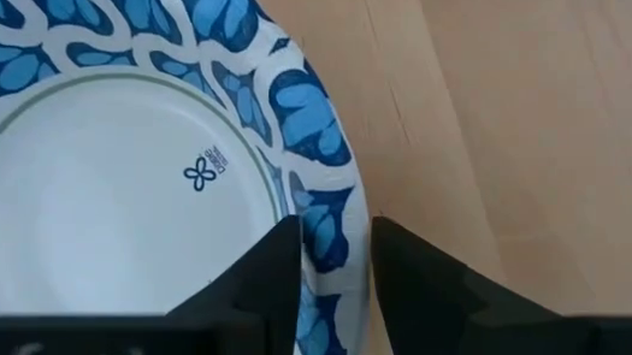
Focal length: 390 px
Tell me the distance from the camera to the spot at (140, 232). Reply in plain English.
Along the camera's viewing axis, the spot at (140, 232) is 14.5cm out.
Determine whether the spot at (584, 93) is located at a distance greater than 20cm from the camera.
No.
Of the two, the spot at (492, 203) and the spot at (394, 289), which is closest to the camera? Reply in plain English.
Looking at the spot at (492, 203) and the spot at (394, 289), the camera sits closer to the spot at (394, 289).
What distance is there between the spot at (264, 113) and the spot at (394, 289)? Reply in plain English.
The straight-line distance between the spot at (264, 113) and the spot at (394, 289) is 5.6cm.
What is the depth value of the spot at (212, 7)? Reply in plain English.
Seen from the camera, the spot at (212, 7) lies at a depth of 10.0cm.
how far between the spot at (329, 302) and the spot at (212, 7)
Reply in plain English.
The vector from the spot at (329, 302) to the spot at (212, 7) has a length of 8.0cm.
